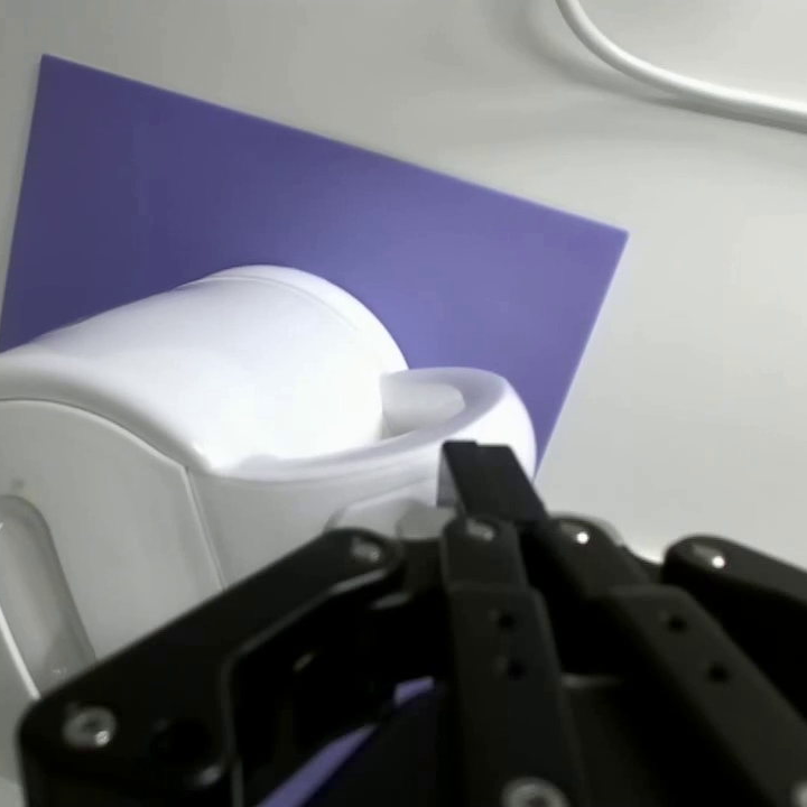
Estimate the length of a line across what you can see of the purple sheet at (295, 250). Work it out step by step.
Real span ≈ 26.2 cm
Edges: (21, 202), (600, 305)
Apparent span = sqrt((600 - 21)^2 + (305 - 202)^2) = 588 px
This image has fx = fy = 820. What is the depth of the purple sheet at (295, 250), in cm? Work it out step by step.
Distance from the camera = focal length * real span / apparent span = 820 * 26.2 / 588 = 36.5 cm
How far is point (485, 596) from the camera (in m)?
0.103
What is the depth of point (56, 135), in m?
0.368
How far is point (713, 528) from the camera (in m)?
0.341
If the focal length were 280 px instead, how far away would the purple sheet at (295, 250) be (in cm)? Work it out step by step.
Distance from the camera = focal length * real span / apparent span = 280 * 26.2 / 588 = 12.5 cm
